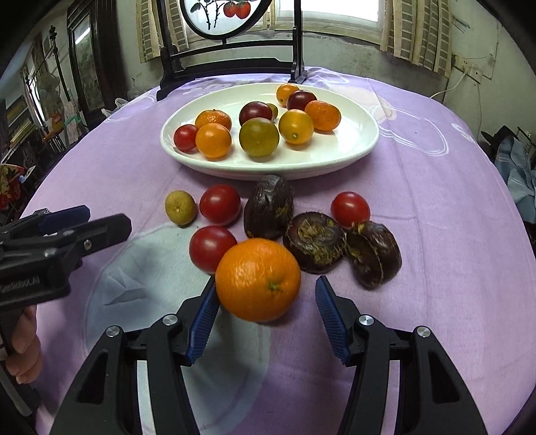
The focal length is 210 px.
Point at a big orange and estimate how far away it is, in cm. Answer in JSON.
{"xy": [258, 279], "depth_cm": 9.2}
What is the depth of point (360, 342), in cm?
6.6
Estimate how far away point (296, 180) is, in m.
0.183
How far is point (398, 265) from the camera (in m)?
0.102
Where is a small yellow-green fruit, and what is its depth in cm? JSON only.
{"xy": [180, 206], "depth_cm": 14.6}
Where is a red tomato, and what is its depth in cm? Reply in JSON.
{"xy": [185, 137], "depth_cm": 18.6}
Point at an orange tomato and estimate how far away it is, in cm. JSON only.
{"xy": [213, 140], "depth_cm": 17.6}
